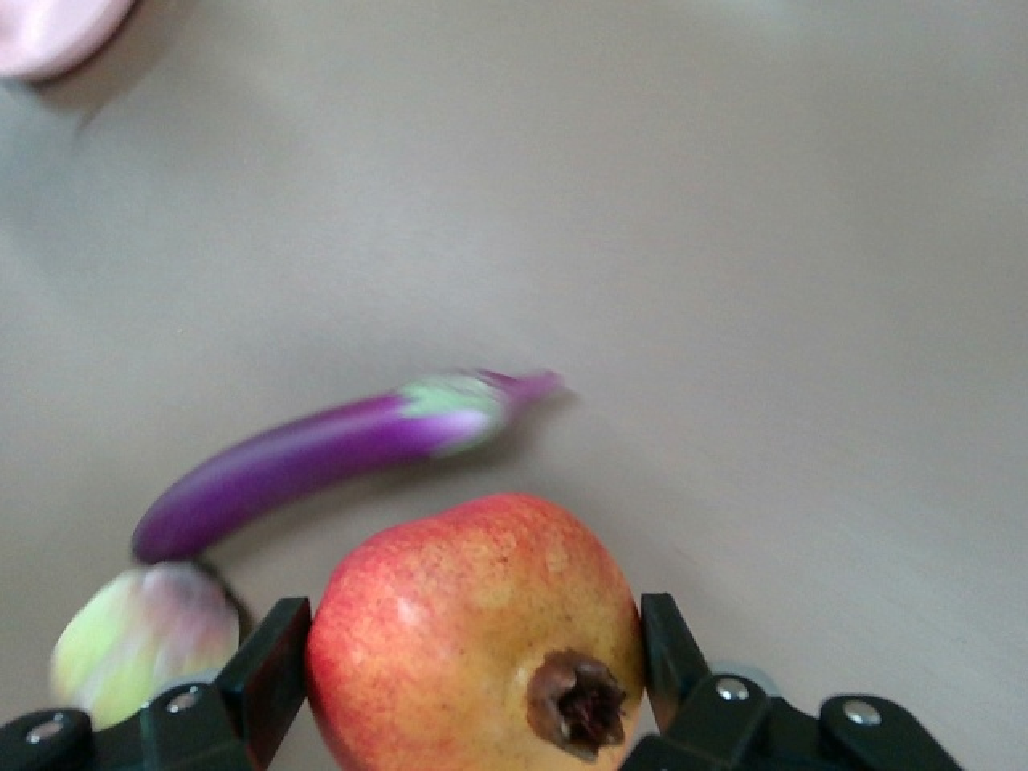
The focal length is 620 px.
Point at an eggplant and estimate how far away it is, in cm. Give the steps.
Pixel: (322, 463)
Edge pixels: (135, 530), (544, 371)
Size in pixels = sqrt((544 - 135)^2 + (530 - 371)^2) = 439 px
True size ≈ 23.2 cm
Distance from the camera = focal length * true size / size in pixels = 620 * 23.2 / 439 = 32.8 cm
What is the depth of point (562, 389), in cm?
30.7
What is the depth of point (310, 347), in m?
0.36
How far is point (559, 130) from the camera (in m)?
0.34
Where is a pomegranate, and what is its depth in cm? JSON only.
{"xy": [476, 640], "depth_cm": 11.7}
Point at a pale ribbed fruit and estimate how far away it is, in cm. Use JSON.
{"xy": [135, 640], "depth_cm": 27.4}
